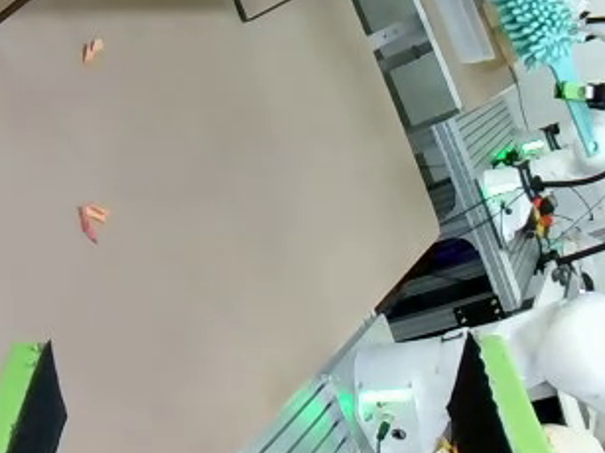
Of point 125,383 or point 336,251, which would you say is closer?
point 125,383

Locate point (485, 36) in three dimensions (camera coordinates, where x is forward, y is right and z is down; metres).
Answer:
(2.532, 0.695, -0.697)

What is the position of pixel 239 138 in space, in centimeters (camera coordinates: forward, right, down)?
(75.9, -6.7, -9.4)

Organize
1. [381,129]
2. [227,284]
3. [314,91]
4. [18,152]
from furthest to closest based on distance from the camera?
[381,129]
[314,91]
[227,284]
[18,152]

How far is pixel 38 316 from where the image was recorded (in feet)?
1.509

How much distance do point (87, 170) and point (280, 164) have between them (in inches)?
12.22

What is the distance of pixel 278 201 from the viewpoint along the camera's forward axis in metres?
0.791

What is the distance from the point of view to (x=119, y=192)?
22.31 inches

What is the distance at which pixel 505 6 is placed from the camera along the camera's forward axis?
2.712 feet

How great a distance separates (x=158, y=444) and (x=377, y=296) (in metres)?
0.463

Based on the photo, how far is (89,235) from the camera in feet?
1.719

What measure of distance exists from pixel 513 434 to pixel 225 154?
62.9cm

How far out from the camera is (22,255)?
0.464 m

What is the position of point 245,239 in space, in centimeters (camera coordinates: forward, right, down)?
(71.0, -5.7, 1.3)

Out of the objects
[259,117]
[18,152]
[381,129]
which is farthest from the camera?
[381,129]

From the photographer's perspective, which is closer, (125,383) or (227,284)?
(125,383)

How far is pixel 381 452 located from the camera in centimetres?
111.0

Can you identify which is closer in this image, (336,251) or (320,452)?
(336,251)

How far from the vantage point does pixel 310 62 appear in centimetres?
97.7

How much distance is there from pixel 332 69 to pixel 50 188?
0.624 meters

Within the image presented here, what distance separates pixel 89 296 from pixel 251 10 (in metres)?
0.502

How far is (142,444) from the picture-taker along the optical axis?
1.664 feet

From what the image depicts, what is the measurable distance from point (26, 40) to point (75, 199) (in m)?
0.135
